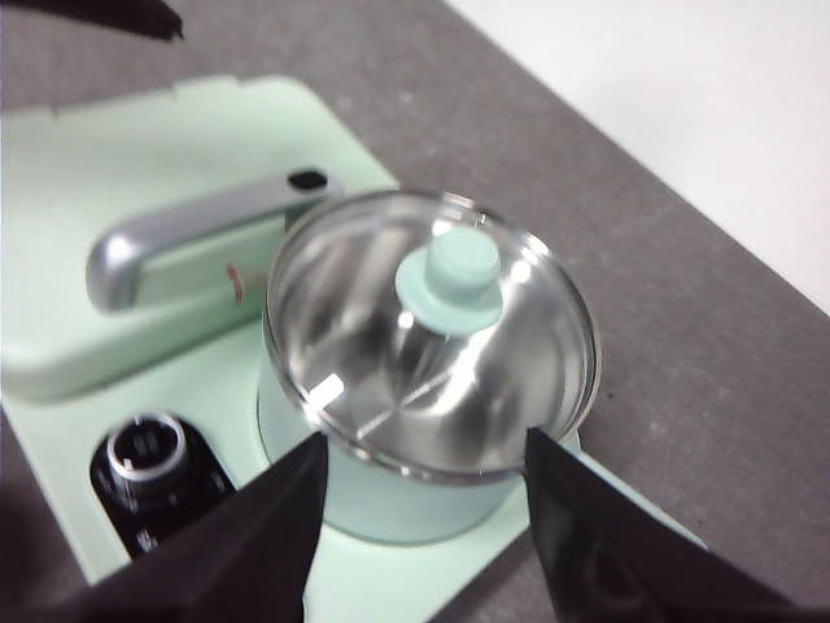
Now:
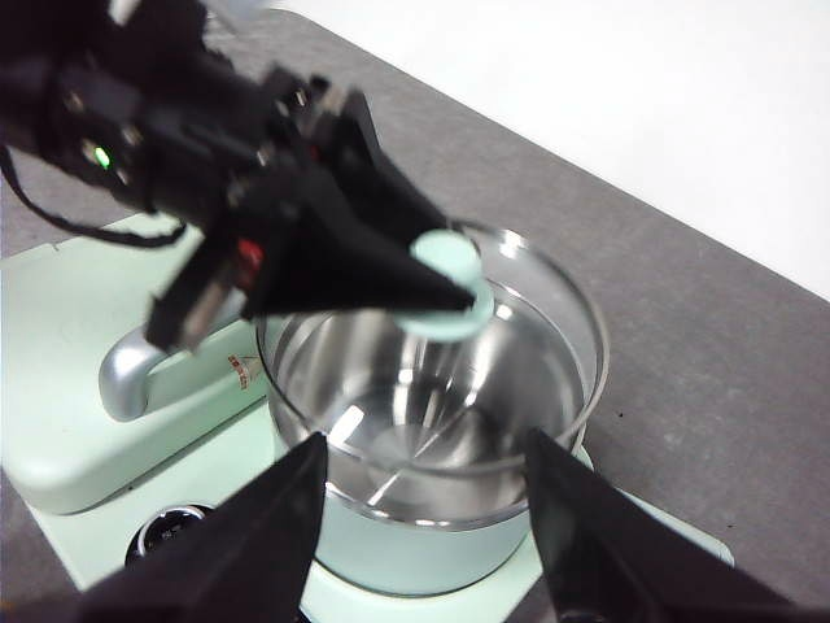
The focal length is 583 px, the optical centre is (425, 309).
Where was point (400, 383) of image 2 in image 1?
[398, 326]
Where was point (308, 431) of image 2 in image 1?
[311, 359]
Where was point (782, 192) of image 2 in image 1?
[811, 200]
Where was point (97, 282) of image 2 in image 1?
[96, 163]
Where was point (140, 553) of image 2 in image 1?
[110, 460]
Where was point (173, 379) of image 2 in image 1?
[165, 279]
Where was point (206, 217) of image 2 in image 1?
moved
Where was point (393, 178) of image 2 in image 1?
moved
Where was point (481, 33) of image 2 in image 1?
out of view
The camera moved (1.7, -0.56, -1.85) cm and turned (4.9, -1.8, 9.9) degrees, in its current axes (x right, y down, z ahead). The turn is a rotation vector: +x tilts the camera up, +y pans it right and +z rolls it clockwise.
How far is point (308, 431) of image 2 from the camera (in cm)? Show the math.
Match in image 1: (311, 359)
Lens distortion: small
With the camera's turn undone = (311, 359) rotated by (-4.9, 1.8, -9.9) degrees = (343, 427)
Shift in x = 343 - 308 = 35 px
Pixels from centre = 343 - 425 = -82 px
Depth = (focal length * move right - pixels from centre * move ahead) / shift = (583 * 1.7 - (-82) * (-1.85)) / 35 = (991.1 - 151.7) / 35 = 839.4 / 35 = 24.0 cm
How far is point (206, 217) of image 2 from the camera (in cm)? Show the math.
Match in image 1: it moved, so can't triangulate
Depth by eye: about 20.7 cm
